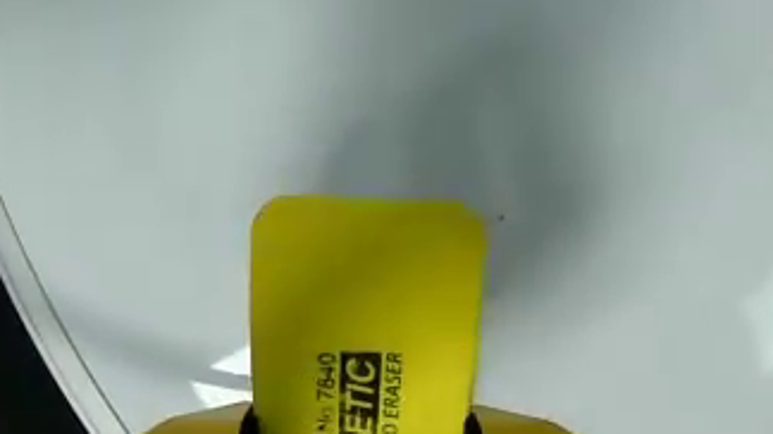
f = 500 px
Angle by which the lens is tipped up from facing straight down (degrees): 4 degrees
